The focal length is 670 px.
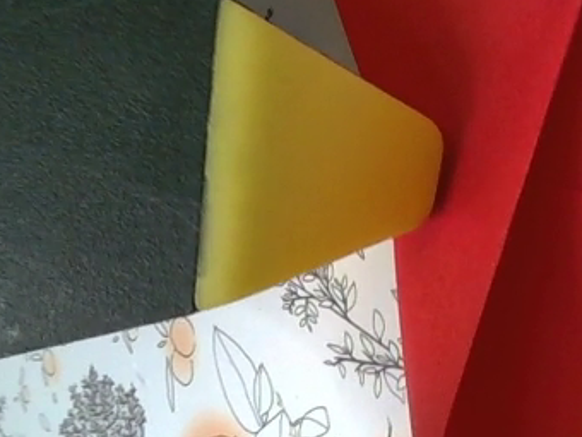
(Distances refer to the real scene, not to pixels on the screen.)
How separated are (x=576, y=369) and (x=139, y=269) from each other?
0.195ft

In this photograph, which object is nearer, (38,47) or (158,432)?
(38,47)

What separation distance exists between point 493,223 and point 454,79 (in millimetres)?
23

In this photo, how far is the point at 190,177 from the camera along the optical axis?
3.04 inches

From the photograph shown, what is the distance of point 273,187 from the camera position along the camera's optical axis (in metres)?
0.080

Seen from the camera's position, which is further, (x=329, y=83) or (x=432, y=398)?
(x=432, y=398)

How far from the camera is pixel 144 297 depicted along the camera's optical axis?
80mm

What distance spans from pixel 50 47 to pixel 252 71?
0.021 meters

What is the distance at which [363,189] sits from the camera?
8.8 centimetres

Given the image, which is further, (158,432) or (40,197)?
(158,432)

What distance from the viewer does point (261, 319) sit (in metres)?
0.143

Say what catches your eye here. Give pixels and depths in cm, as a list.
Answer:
- paper [519,129]: 9.3 cm

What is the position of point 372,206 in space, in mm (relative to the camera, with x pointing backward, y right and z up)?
(-90, 11, 2)

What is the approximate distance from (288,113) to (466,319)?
4.4cm

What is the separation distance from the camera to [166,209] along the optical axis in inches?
3.07

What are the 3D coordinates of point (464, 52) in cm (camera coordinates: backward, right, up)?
(-10.0, 2.6, 2.5)

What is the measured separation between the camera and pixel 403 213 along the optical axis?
9.4 centimetres

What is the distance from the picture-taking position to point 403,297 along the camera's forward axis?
0.356ft
